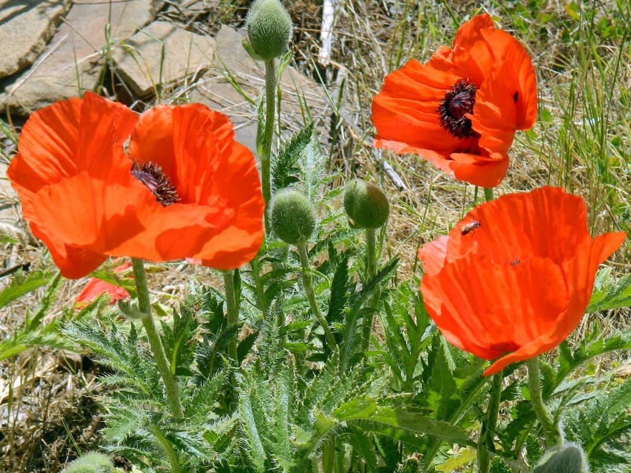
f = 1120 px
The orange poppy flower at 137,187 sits 19.7 in from the camera.
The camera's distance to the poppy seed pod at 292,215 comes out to 24.3 in.
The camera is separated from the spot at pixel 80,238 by 19.9 in.
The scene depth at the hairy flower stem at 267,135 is 26.8 in.
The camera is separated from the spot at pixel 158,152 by 22.9 in.
